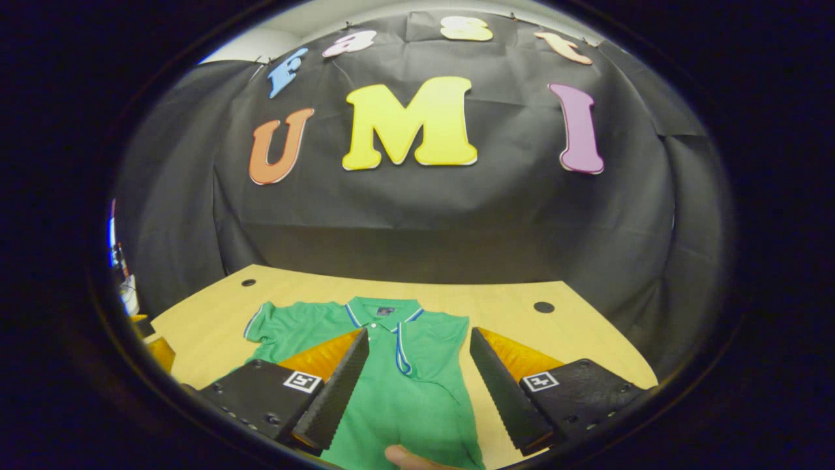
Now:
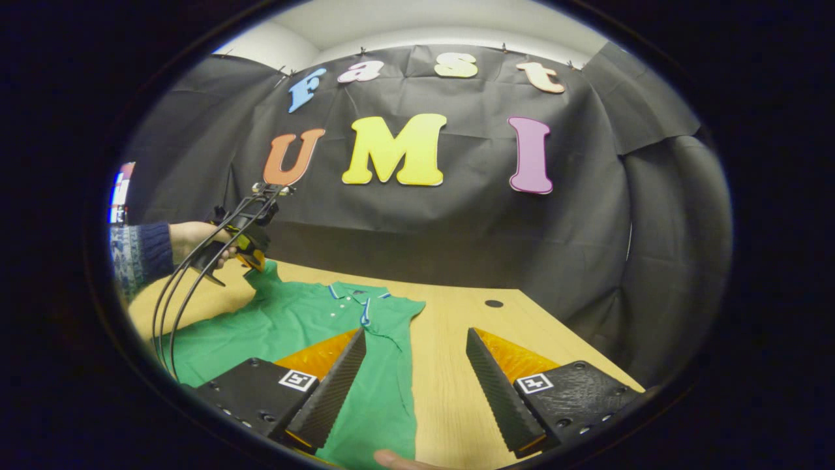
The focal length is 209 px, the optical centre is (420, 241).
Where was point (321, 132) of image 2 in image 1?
[309, 112]
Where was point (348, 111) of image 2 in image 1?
[340, 83]
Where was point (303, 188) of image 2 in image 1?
[296, 182]
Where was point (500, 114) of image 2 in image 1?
[533, 79]
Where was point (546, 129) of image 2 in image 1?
[590, 99]
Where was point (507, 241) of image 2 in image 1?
[556, 232]
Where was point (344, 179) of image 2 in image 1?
[346, 164]
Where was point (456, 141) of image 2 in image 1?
[487, 109]
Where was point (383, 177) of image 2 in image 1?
[397, 158]
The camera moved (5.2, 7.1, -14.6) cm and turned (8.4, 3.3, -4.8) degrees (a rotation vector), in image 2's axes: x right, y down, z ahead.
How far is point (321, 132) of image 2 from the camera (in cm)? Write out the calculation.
Same point in image 1: (309, 112)
Lens distortion: too large to triangulate
Depth by eye ≈ 68.5 cm
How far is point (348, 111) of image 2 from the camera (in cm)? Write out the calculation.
Same point in image 1: (340, 83)
Lens distortion: too large to triangulate
Depth by eye ≈ 67.5 cm
